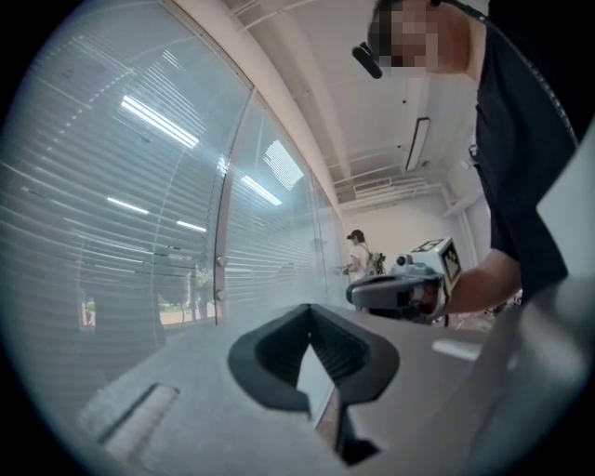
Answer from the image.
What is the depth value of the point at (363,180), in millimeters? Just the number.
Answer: 3282
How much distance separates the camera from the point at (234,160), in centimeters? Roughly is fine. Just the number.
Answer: 48
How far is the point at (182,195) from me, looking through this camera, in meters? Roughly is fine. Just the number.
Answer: 0.30
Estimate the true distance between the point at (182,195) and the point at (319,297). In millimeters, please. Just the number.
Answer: 1042
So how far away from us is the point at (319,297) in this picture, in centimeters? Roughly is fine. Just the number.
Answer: 103
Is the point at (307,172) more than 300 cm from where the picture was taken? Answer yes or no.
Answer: No
